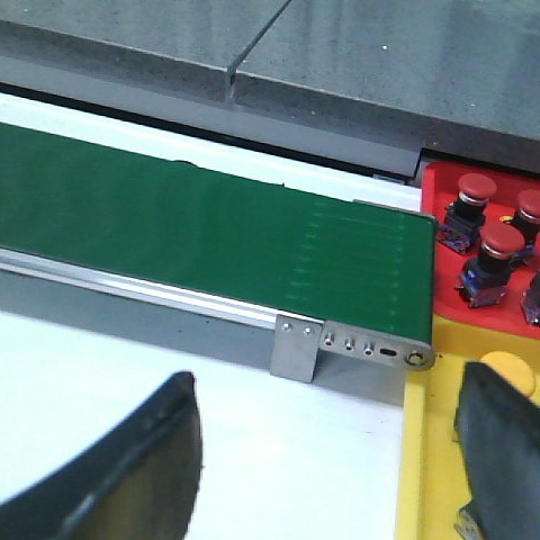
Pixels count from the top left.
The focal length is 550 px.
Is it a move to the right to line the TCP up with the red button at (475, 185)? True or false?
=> true
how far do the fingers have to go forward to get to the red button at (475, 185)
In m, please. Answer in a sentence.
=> In the gripper's forward direction, the gap from the tips to the red button at (475, 185) measures 0.423 m.
